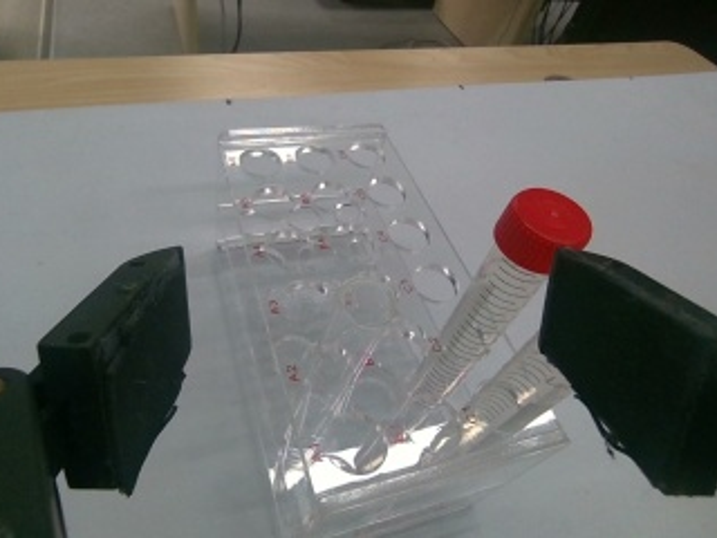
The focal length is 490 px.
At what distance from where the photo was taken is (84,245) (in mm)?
240

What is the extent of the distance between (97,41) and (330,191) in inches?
70.69

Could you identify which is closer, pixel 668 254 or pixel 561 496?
pixel 561 496

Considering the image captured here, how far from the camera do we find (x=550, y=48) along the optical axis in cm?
56.1

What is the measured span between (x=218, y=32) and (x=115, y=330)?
5.880 feet

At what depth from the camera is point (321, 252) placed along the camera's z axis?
0.584 ft

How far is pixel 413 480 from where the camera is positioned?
133 millimetres

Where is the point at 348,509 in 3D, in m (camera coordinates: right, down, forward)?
(-0.003, 0.065, 0.131)

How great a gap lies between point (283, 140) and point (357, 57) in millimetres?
288

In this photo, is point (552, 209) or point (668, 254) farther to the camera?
point (668, 254)

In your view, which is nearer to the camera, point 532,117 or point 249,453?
point 249,453

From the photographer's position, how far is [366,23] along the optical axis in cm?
202.3

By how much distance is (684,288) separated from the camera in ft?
1.04

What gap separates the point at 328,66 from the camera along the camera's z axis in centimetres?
44.1

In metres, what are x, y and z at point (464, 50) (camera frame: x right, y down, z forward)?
(0.109, -0.227, 0.515)

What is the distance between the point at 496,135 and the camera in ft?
1.26

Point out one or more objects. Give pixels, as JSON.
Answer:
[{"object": "clear plastic rack", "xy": [334, 214]}]

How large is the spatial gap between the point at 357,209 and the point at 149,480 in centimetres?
13.2
